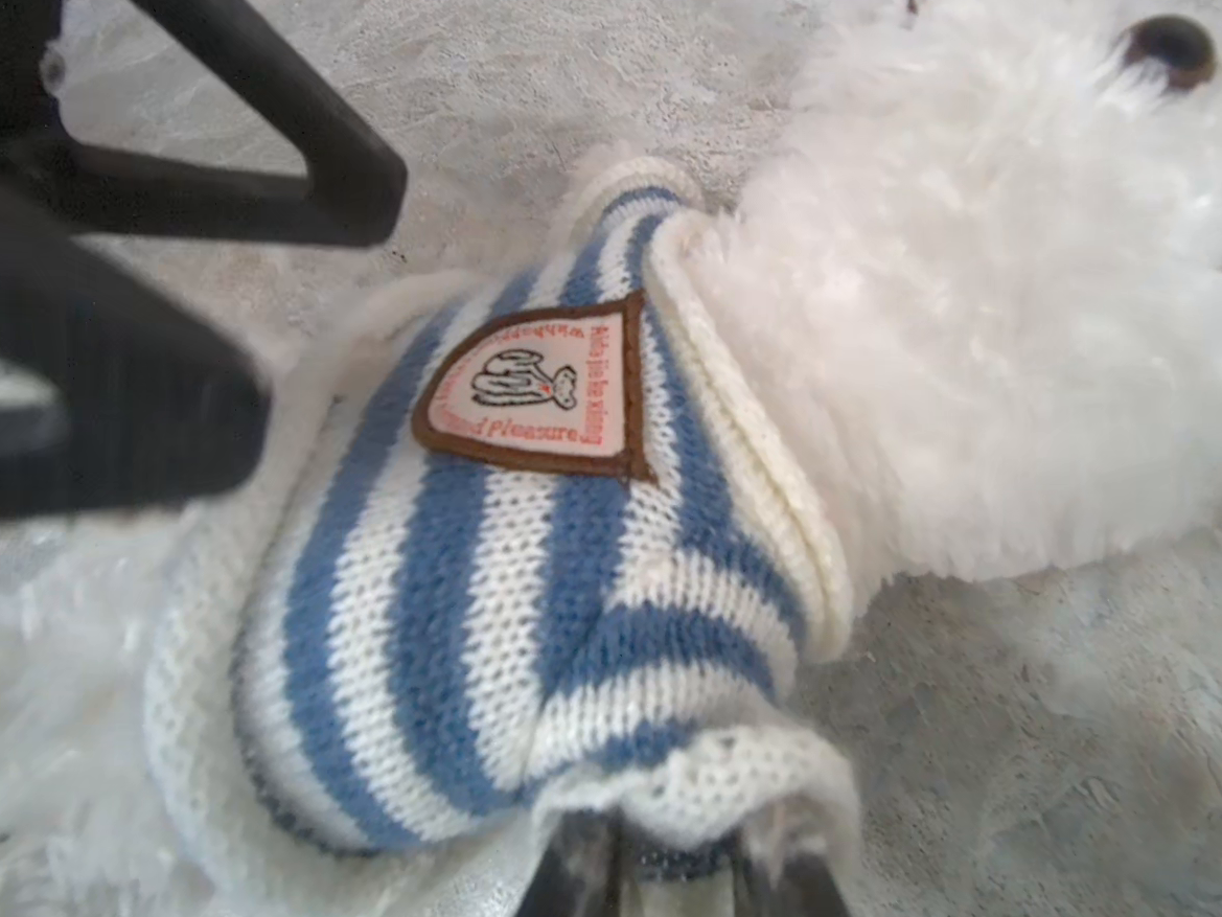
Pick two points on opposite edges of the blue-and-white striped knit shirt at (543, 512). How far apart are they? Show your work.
True size ≈ 6.5 cm
Edge pixels: (244, 621), (716, 451)
Size in pixels = √((716 - 244)² + (621 - 451)²) = 502 px
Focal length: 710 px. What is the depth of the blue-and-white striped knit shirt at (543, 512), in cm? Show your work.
Distance = focal length × true size / size in pixels = 710 × 6.5 / 502 = 9.2 cm
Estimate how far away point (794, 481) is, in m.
0.108
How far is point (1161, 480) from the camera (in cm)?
11.5
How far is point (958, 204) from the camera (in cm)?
11.9
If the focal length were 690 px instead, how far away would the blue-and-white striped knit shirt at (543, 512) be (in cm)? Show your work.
Distance = focal length × true size / size in pixels = 690 × 6.5 / 502 = 8.9 cm
